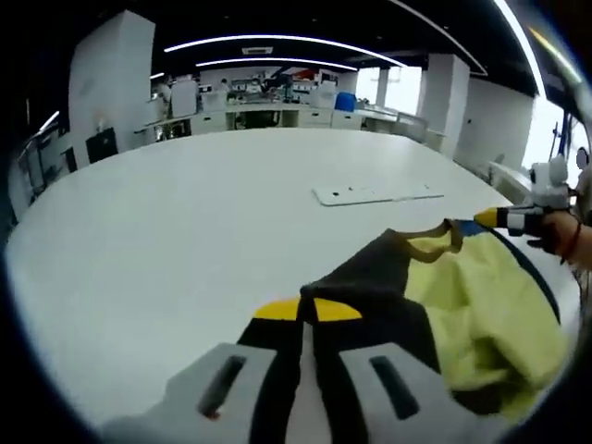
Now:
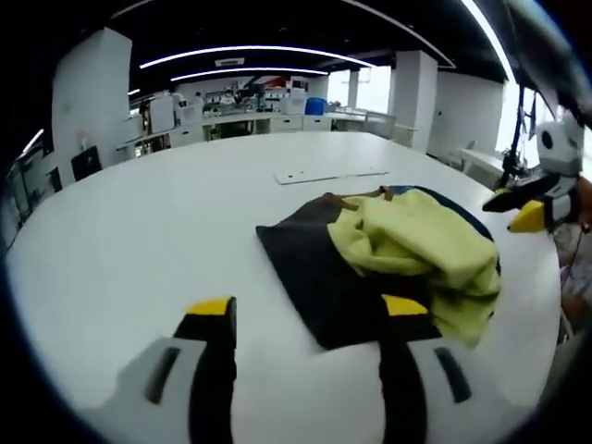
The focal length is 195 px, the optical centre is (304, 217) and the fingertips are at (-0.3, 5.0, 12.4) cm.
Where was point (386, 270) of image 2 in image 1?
[483, 385]
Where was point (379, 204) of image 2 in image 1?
[470, 269]
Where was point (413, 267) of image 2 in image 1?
[501, 379]
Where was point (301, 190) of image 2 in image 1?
[349, 213]
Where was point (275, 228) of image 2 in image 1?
[330, 290]
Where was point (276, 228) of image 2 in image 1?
[332, 291]
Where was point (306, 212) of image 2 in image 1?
[366, 264]
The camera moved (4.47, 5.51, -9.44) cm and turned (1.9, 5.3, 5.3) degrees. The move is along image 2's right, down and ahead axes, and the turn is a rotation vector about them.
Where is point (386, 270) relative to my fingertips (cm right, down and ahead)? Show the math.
In image 1: (483, 385)
Lens distortion: too large to triangulate
Depth ≈ 14.8 cm
Right of the camera ≈ 6.8 cm
Down from the camera ≈ 4.4 cm
Offset = (right, down, depth) - fingertips = (6.8, 4.4, 14.8) - (-0.3, 5.0, 12.4) = (7.1, -0.6, 2.4) cm
Would the fingertips close on that exact spot? no
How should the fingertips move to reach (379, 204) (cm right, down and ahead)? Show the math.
In image 1: (470, 269)
Lens distortion: too large to triangulate
Depth ≈ 20.7 cm
Right of the camera ≈ 8.4 cm
Down from the camera ≈ -1.4 cm
Offset = (right, down, depth) - fingertips = (8.4, -1.4, 20.7) - (-0.3, 5.0, 12.4) = (8.7, -6.4, 8.3) cm
Would the fingertips close on that exact spot? no
